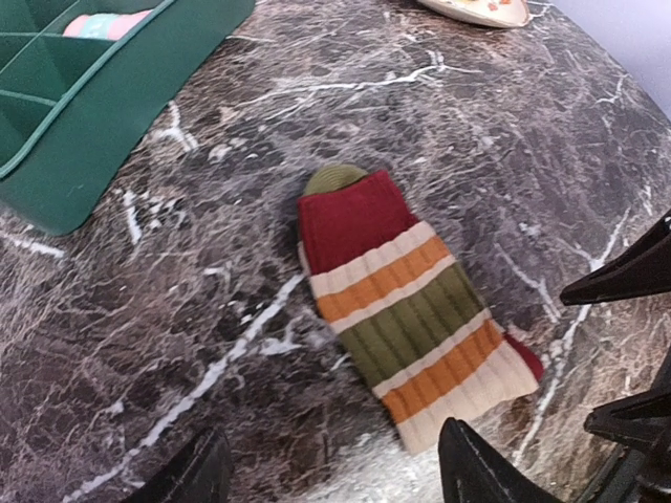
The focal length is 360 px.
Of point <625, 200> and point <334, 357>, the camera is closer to point <334, 357>.
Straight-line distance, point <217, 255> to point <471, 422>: 17cm.
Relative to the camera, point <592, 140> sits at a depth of 29cm.
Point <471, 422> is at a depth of 18cm.
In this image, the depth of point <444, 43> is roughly 31cm.
